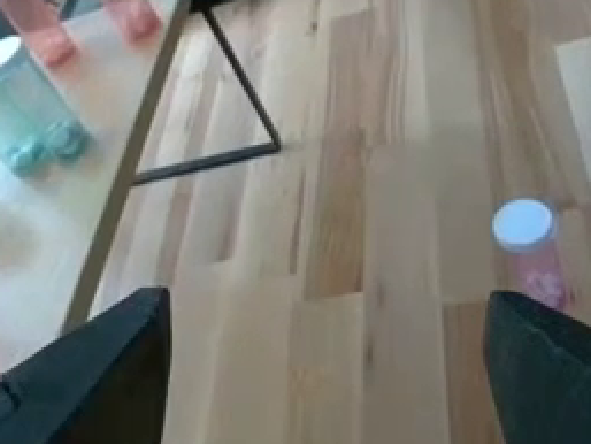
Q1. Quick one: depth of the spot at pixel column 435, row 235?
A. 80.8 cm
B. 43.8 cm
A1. B. 43.8 cm

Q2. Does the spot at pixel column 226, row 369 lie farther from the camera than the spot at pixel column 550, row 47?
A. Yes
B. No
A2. B. No

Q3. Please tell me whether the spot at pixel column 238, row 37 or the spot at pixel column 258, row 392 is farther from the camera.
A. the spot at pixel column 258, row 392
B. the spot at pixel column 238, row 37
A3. B. the spot at pixel column 238, row 37

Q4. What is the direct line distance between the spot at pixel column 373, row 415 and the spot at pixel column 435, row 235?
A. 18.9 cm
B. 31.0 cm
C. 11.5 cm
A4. C. 11.5 cm

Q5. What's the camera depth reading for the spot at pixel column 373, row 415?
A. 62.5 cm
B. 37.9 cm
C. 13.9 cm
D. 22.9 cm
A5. B. 37.9 cm

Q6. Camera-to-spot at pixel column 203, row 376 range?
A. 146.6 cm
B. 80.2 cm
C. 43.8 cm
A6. C. 43.8 cm

